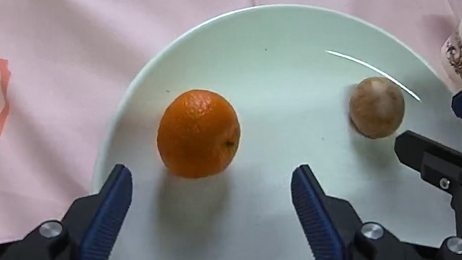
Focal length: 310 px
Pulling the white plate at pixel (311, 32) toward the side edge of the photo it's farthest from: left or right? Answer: left
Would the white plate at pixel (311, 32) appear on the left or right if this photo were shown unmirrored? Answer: right
